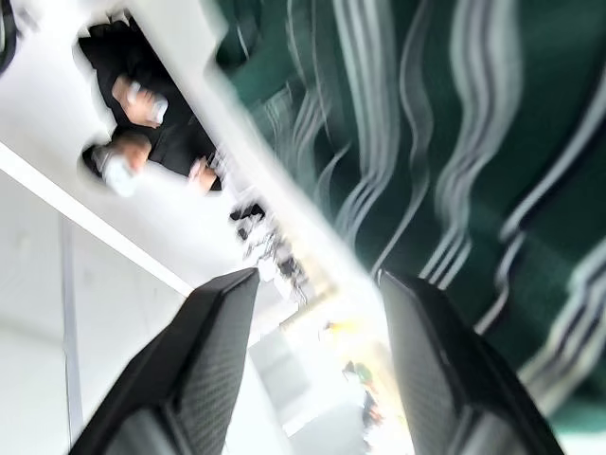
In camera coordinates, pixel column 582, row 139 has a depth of 0.076 m.
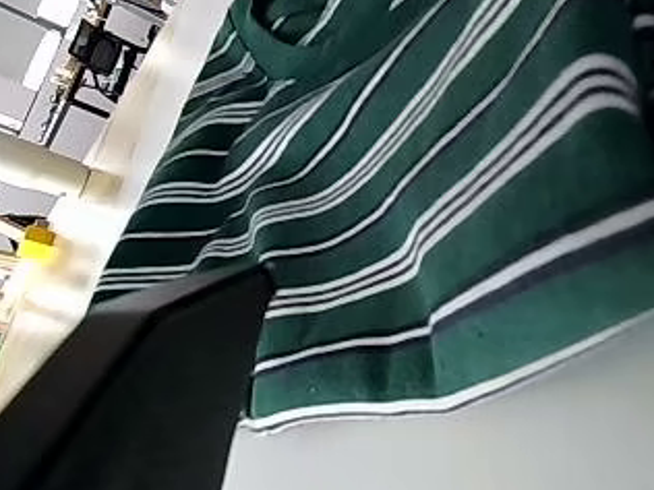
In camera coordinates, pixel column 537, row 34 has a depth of 0.110 m.
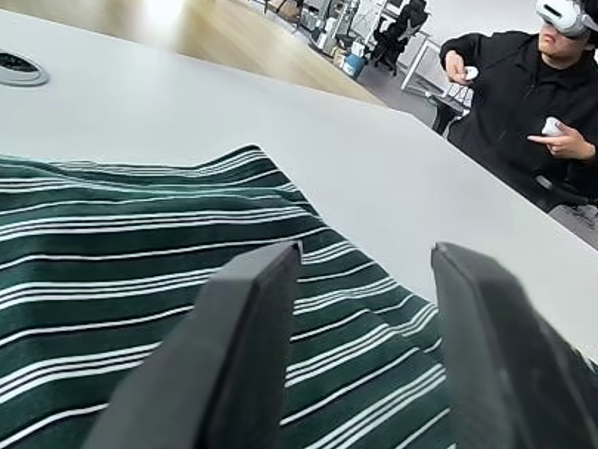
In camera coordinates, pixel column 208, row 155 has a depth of 0.357 m.
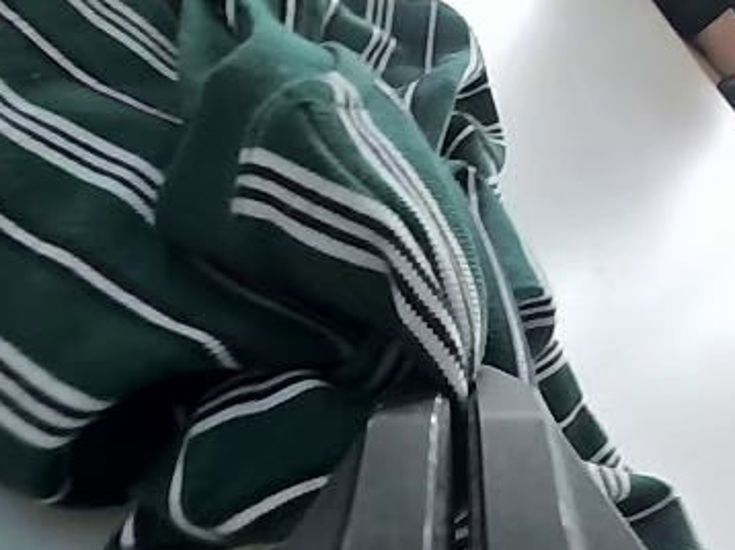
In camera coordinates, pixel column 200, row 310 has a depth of 0.101 m.
